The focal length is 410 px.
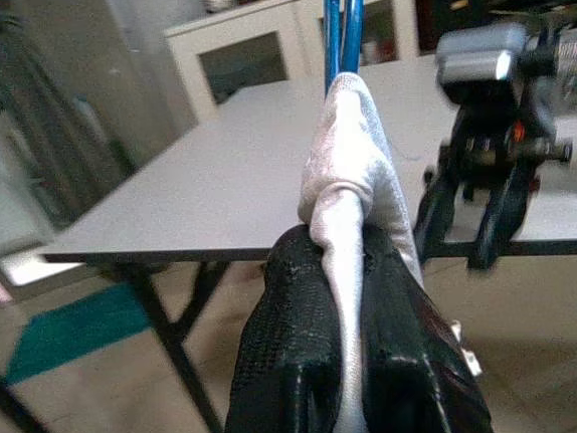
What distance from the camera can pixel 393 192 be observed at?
0.085 metres

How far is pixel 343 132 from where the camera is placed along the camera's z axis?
83mm

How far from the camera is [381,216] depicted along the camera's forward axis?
0.085 metres

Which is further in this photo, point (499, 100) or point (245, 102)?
point (245, 102)

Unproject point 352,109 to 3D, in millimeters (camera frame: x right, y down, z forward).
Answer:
(13, -23, 86)

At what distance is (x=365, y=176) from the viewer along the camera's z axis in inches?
3.05

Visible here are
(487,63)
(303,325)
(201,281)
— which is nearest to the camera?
(303,325)

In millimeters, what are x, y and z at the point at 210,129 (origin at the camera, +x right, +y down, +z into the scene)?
(-159, -178, 838)

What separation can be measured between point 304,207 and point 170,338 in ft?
2.197

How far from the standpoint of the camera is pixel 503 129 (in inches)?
10.71

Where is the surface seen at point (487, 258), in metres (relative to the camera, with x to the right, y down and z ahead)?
(0.122, 0.026, 0.249)

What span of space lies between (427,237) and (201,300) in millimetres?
578

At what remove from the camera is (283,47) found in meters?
1.070

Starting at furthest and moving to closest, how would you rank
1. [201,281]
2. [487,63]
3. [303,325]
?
[201,281] → [487,63] → [303,325]

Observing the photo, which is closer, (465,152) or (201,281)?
(465,152)

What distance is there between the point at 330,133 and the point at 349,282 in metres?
0.034

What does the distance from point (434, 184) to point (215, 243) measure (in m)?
0.231

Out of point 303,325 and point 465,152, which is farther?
point 465,152

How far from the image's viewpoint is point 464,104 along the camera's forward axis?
0.282 m

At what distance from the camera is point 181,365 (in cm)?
72.7

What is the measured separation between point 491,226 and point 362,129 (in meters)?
0.202

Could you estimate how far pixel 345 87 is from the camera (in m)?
0.089

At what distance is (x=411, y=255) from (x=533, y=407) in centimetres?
100.0
